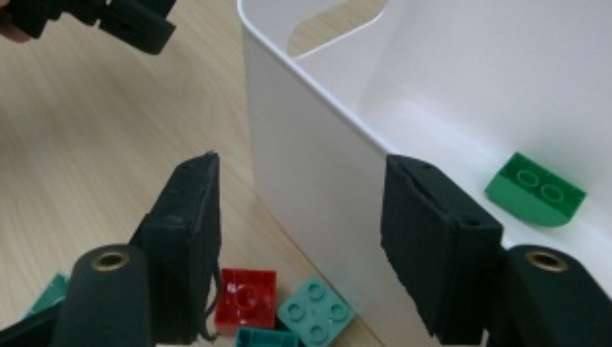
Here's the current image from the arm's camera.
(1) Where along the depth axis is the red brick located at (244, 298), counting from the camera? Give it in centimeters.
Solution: It's roughly 23.5 centimeters from the lens.
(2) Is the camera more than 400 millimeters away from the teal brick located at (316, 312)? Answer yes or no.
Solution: no
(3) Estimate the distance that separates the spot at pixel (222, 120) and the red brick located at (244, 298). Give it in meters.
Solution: 0.155 meters
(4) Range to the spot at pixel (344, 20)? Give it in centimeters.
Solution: About 43.1 centimeters.
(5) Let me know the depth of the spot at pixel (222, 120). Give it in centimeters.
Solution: It's 33.7 centimeters away.
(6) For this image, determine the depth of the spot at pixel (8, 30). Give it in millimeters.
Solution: Roughly 250 millimeters.
